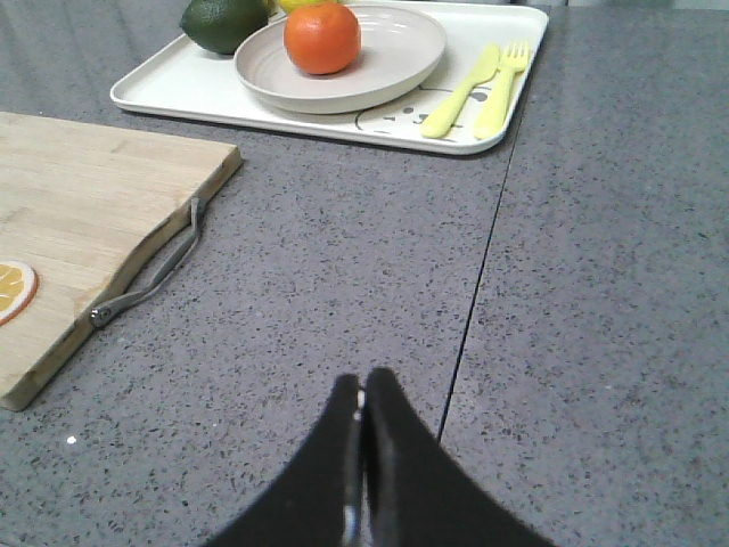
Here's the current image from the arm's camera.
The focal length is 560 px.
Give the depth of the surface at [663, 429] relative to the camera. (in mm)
262 mm
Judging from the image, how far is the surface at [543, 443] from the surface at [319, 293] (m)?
0.152 m
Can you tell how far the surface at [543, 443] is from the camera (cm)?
26.2 cm
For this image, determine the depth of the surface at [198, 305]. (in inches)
13.6 in
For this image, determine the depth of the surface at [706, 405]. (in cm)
26.8 cm
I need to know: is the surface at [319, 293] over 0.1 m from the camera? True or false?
true
